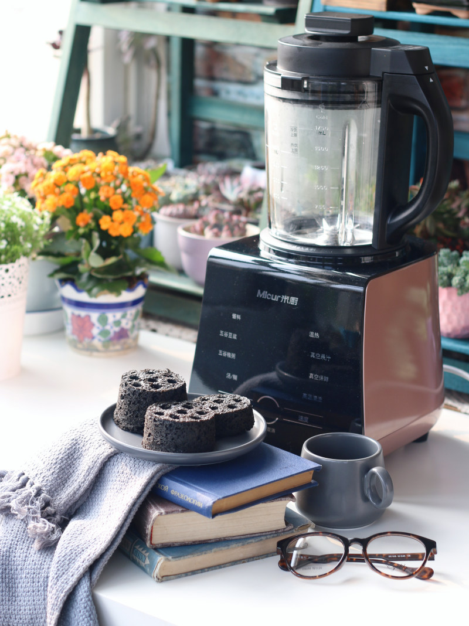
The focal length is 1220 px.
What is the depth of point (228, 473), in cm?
113.8
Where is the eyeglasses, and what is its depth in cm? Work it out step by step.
Pixel: (371, 553)
Edges: (277, 552), (434, 554)
Size in the image = √((434 − 277)² + (554 − 552)²) = 157 px
Real size ≈ 14.8 cm
Depth = focal length × real size ÷ size in the image = 1220 × 14.8 ÷ 157 = 115.0 cm
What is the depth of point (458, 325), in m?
1.712
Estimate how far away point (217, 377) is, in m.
1.355
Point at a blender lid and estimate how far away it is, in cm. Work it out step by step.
Pixel: (330, 46)
Edges: (268, 64), (398, 41)
Size in the image = √((398 − 268)² + (64 − 41)²) = 132 px
Real size ≈ 13.5 cm
Depth = focal length × real size ÷ size in the image = 1220 × 13.5 ÷ 132 = 124.8 cm
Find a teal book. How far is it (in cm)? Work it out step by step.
Pixel: (207, 551)
Edges: (134, 562), (306, 531)
Size in the image = √((306 − 134)² + (562 − 531)²) = 175 px
Real size ≈ 16.2 cm
Depth = focal length × real size ÷ size in the image = 1220 × 16.2 ÷ 175 = 112.9 cm
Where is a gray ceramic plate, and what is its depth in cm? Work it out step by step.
Pixel: (179, 458)
Edges: (102, 435), (258, 444)
Size in the image = √((258 − 102)² + (444 − 435)²) = 156 px
Real size ≈ 14.7 cm
Depth = focal length × real size ÷ size in the image = 1220 × 14.7 ÷ 156 = 115.0 cm
